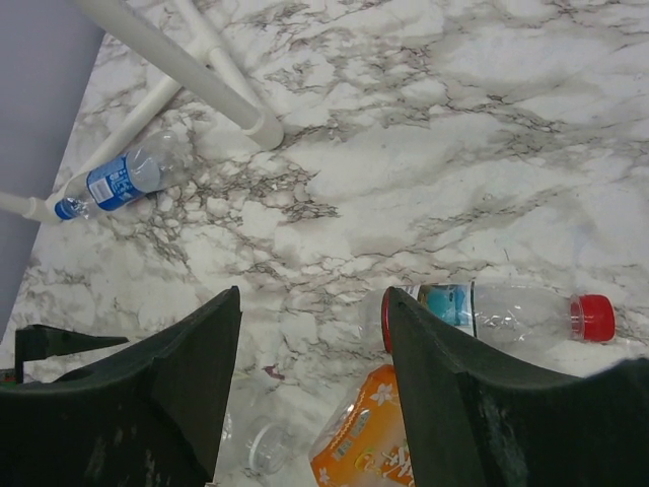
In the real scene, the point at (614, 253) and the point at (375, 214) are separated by 194 mm, point to point.
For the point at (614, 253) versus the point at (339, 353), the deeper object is the point at (339, 353).
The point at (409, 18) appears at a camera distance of 415 mm.
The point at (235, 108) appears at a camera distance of 386 mm.
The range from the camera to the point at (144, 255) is 524 mm.
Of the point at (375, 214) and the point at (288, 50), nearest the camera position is the point at (375, 214).
